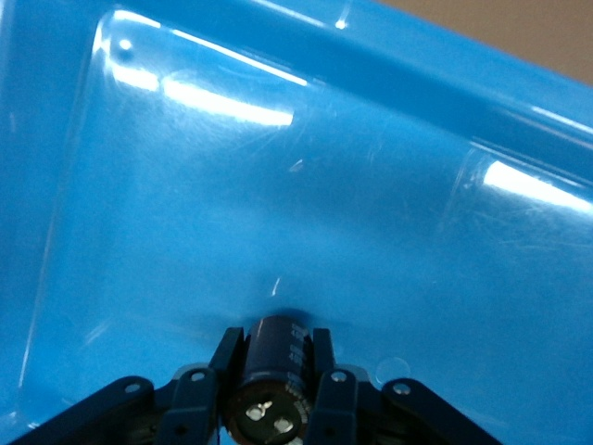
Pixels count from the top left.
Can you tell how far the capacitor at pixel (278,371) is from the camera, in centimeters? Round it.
11 centimeters
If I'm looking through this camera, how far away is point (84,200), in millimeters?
158 millimeters
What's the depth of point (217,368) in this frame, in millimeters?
126 millimeters
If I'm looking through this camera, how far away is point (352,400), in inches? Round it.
4 inches
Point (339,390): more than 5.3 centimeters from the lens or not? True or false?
true
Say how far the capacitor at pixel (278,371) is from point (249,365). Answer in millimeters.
13 millimeters
